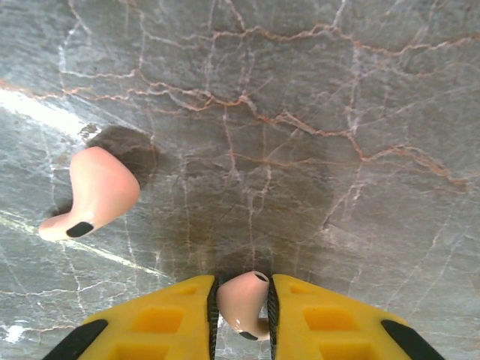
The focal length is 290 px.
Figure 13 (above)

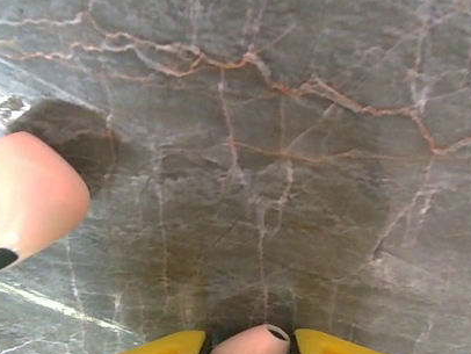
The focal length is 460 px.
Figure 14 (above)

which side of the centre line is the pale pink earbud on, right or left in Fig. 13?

left

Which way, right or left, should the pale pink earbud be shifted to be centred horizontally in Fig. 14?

right

